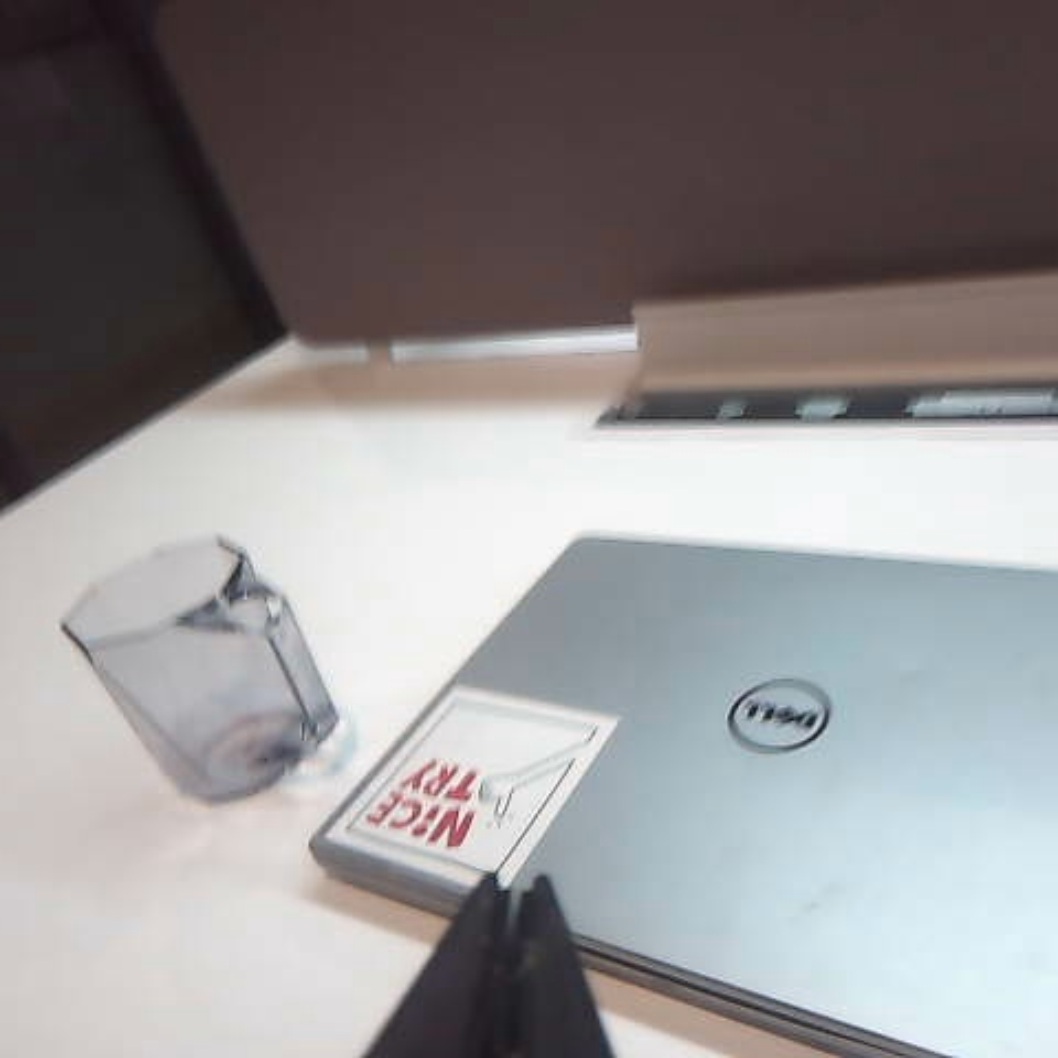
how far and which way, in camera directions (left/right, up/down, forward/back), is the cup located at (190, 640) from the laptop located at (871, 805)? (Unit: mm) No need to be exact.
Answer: left: 266, up: 49 and forward: 71
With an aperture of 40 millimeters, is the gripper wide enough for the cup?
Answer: no
